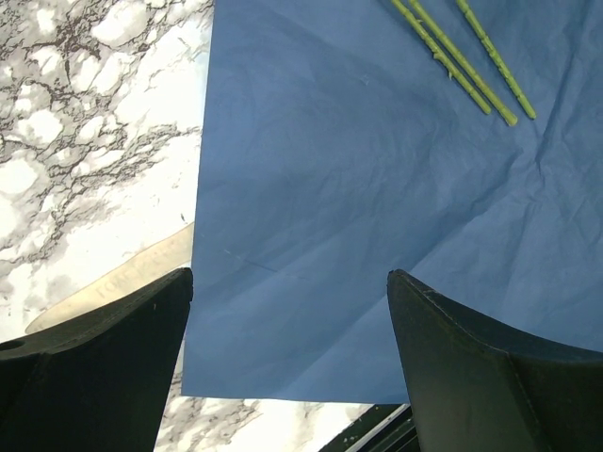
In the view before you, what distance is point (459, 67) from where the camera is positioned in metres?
0.274

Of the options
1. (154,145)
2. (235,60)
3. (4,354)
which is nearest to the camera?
(4,354)

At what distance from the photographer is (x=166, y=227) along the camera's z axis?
0.940 ft

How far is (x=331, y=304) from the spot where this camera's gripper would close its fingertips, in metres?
0.170

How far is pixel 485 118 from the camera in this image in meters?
0.286

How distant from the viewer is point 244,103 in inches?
9.85

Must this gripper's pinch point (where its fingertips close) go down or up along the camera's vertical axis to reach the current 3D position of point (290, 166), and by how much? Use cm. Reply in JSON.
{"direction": "up", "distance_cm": 6.5}

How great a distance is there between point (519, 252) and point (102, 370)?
13.04 inches

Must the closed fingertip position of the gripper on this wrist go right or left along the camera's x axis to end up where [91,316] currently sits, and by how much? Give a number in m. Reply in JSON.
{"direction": "left", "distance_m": 0.048}

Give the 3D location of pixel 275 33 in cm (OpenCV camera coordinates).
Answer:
(-2.0, -13.8, 25.6)

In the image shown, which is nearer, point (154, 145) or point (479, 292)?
point (154, 145)

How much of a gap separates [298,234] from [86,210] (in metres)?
0.162

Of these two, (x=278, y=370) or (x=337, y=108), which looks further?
(x=278, y=370)

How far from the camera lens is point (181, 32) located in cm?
25.3

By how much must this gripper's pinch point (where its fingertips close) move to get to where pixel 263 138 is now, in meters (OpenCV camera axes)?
(-0.022, -0.083, 0.108)

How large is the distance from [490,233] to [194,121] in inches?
10.06

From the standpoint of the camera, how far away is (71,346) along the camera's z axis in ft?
0.244

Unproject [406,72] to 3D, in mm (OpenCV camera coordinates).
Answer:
(76, -117, 271)

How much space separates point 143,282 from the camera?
296 mm

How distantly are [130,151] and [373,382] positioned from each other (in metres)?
0.282

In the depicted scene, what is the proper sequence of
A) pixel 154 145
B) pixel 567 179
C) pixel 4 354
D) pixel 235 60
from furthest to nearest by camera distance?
pixel 567 179 > pixel 154 145 > pixel 235 60 > pixel 4 354

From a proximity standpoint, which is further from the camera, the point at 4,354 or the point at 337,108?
the point at 337,108

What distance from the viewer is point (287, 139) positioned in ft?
0.864

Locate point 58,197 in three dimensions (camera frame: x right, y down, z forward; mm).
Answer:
(-183, -25, 273)

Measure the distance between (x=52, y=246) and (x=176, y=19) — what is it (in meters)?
0.193

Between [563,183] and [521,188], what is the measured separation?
0.123ft

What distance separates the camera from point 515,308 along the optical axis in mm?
330
